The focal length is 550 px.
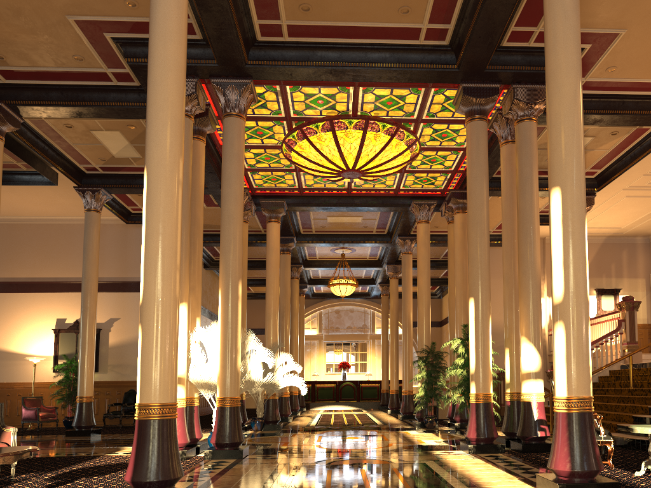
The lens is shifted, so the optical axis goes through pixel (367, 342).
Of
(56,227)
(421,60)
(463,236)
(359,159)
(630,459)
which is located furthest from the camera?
(56,227)

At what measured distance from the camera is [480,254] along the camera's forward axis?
8.77 m

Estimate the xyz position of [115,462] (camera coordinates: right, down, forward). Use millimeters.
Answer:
(-3682, 1752, 8076)

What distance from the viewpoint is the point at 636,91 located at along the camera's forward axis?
9796 mm

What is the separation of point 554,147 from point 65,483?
6.37 m

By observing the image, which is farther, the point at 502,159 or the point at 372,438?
the point at 372,438

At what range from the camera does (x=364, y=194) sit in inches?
579

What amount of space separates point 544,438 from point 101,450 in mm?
7463

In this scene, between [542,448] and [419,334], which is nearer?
[542,448]

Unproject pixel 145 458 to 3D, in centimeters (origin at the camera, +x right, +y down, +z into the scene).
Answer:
(-196, 103, 488)

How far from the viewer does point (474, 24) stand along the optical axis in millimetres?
7504

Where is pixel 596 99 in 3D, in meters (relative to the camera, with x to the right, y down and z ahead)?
(4.01, -4.36, 9.92)

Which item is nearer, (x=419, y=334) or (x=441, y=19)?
(x=441, y=19)

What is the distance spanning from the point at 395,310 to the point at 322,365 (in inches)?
370

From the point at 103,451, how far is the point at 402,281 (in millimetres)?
10846

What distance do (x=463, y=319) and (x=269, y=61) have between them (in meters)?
7.47

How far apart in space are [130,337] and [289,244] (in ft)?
18.3

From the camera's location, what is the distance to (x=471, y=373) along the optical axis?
873 cm

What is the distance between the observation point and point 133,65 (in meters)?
8.29

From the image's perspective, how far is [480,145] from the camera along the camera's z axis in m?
8.92

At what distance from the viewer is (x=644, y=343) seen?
19.7 metres

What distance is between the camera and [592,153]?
12400mm

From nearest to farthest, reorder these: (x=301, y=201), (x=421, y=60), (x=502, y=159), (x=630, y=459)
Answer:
(x=630, y=459) → (x=421, y=60) → (x=502, y=159) → (x=301, y=201)
